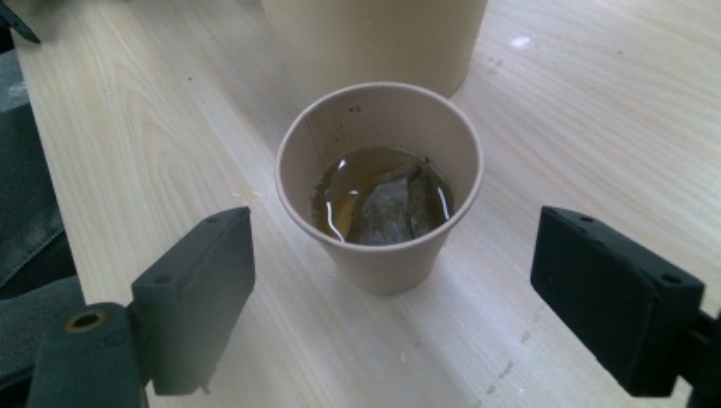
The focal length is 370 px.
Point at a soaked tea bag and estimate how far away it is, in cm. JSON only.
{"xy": [393, 216], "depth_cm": 15.4}
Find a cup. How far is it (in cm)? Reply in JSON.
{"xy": [380, 114], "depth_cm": 15.8}
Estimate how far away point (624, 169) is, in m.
0.21
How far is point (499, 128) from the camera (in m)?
0.23
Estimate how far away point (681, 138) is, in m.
0.22
